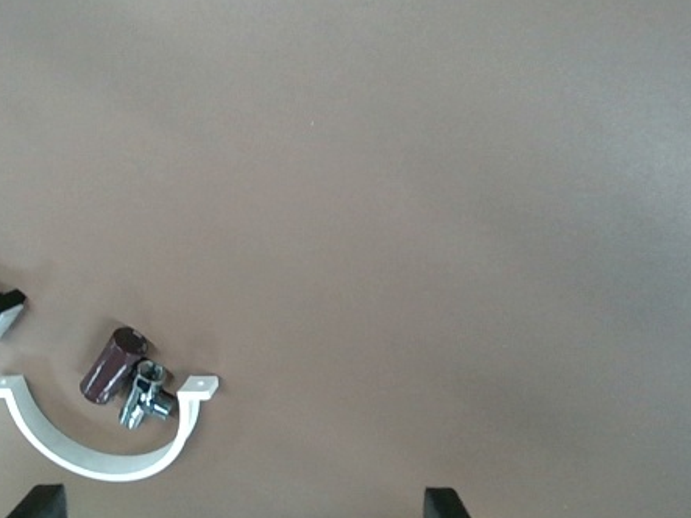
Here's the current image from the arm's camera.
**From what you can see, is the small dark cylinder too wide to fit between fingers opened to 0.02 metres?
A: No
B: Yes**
B

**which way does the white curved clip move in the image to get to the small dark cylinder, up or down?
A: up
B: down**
A

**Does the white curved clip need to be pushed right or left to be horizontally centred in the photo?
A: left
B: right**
B

